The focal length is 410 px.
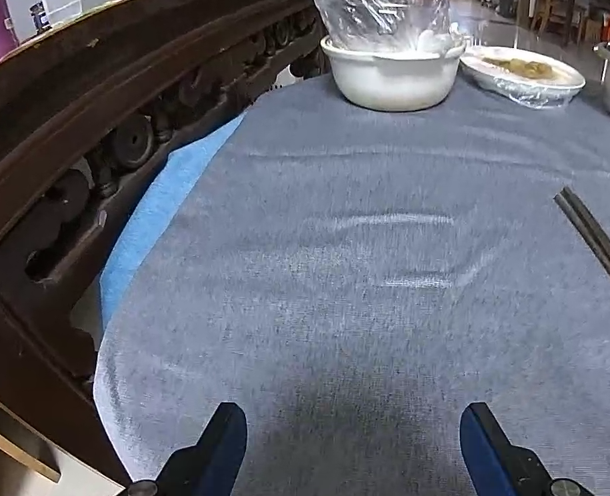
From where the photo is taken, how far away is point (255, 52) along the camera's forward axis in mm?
600

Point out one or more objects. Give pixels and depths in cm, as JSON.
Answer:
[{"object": "bench", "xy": [18, 170], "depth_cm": 25.7}]

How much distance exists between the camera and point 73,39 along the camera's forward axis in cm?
27.6

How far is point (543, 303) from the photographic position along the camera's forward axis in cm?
24.2

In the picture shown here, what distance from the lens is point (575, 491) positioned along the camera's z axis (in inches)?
2.31

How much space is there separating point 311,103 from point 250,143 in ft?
0.403

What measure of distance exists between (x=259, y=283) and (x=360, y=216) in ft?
0.331

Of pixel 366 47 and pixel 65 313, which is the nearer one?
pixel 65 313

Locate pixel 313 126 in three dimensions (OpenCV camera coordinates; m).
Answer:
(0.008, -0.143, 0.468)

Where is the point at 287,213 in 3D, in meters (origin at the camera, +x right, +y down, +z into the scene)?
(-0.015, -0.030, 0.348)

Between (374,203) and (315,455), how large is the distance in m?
0.215

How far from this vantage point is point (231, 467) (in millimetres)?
96

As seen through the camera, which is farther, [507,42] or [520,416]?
[507,42]

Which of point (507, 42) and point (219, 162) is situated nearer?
point (219, 162)

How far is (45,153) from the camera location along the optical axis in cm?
28.1

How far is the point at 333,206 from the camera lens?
0.346 meters

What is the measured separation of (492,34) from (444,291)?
12.991 ft

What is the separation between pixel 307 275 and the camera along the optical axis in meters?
0.290
